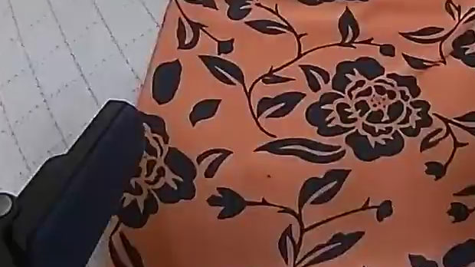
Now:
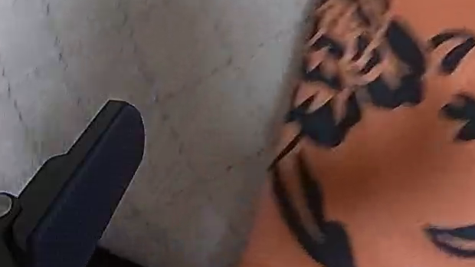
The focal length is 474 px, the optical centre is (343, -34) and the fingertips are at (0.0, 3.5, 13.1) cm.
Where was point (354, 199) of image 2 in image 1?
[161, 258]
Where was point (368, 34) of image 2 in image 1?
[154, 159]
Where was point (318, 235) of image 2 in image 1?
out of view
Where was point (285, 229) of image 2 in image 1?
out of view
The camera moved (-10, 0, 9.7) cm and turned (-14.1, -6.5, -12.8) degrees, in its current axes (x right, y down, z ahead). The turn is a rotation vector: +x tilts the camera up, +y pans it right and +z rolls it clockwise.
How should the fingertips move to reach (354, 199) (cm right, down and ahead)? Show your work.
In image 1: (161, 258)
Lens distortion: too large to triangulate
Estimated depth ≈ 14.5 cm
Right of the camera ≈ 0.4 cm
Down from the camera ≈ 7.8 cm
Offset = (right, down, depth) − fingertips = (0.4, 7.8, 14.5) − (0.0, 3.5, 13.1) = (0.4, 4.3, 1.4) cm
Would the fingertips close on that exact spot? no
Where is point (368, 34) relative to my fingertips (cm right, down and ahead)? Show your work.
In image 1: (154, 159)
Lens distortion: too large to triangulate
Estimated depth ≈ 17.2 cm
Right of the camera = (x − centre x) × depth / focal length = (368 − 343) × 17.2 / 474 = 0.9 cm
Down from the camera = (y − centre y) × depth / focal length = (34 − (-34)) × 17.2 / 474 = 2.5 cm
Offset = (right, down, depth) − fingertips = (0.9, 2.5, 17.2) − (0.0, 3.5, 13.1) = (0.9, -1.0, 4.1) cm
Would the fingertips close on that exact spot? no
